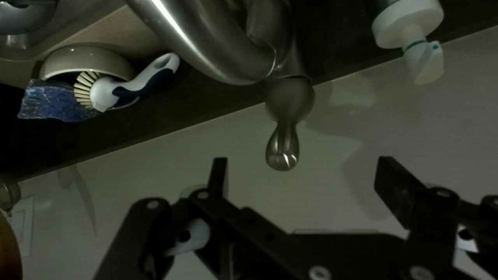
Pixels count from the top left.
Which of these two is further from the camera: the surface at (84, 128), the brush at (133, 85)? surface at (84, 128)
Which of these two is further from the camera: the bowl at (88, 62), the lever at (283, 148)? bowl
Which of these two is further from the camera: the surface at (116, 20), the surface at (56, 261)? surface at (56, 261)
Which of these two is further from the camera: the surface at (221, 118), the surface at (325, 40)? surface at (221, 118)
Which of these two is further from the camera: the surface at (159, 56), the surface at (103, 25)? surface at (159, 56)
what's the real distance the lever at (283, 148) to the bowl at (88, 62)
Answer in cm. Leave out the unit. 31.1
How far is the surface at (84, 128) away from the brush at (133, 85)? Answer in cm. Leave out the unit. 19.6
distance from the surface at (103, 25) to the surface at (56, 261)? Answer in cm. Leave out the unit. 44.3
